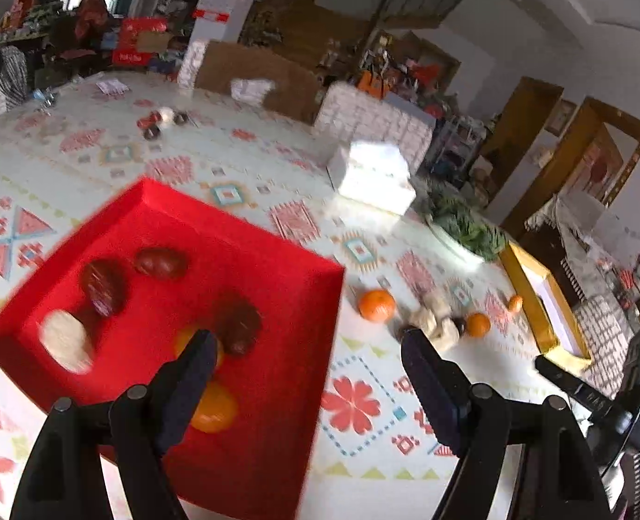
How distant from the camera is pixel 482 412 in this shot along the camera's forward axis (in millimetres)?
61

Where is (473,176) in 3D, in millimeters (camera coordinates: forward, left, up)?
(3320, -2054, 1095)

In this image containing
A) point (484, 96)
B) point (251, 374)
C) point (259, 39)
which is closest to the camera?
point (251, 374)

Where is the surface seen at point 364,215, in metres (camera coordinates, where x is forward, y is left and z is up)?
(0.446, -0.070, 0.071)

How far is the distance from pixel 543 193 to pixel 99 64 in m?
4.67

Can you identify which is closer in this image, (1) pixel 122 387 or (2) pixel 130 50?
(1) pixel 122 387

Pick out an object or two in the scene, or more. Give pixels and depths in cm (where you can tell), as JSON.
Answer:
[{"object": "counter", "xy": [228, 160], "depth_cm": 40.1}, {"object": "white pillar", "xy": [223, 3]}]

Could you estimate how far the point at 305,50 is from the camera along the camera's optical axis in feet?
9.54

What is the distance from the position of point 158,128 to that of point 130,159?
3.29 inches

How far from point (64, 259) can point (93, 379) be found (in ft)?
0.34

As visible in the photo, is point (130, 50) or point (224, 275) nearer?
point (224, 275)

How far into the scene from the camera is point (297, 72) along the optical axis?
770 mm

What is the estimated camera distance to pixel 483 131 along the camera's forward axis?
3.20 m

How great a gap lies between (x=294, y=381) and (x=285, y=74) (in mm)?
883

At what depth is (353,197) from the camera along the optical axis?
18.12 inches

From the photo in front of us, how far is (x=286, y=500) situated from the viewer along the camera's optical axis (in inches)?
5.27

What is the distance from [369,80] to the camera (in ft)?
7.09

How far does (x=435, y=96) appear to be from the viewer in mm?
2403
